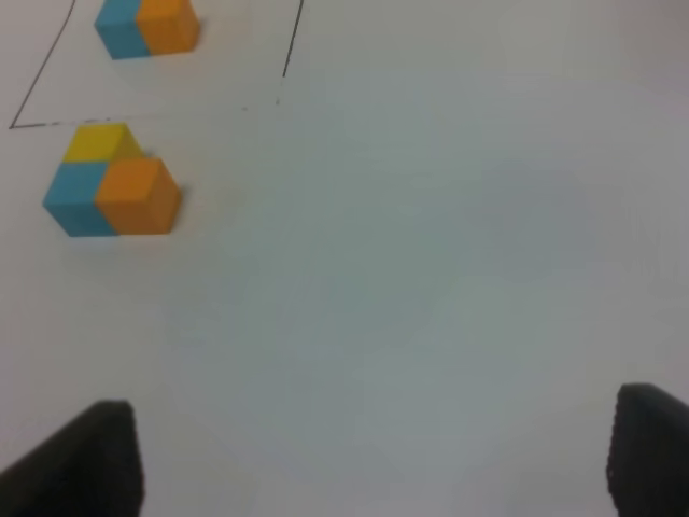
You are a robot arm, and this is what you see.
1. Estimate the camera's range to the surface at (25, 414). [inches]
About 14.3 inches from the camera.
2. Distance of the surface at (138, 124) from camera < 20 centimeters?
No
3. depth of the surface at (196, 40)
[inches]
Roughly 21.6 inches from the viewpoint.
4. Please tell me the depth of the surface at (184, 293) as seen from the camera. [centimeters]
Somewhere near 39.2 centimeters.
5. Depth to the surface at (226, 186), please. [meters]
0.440 meters or so.
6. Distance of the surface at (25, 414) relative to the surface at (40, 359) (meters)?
~0.034 meters
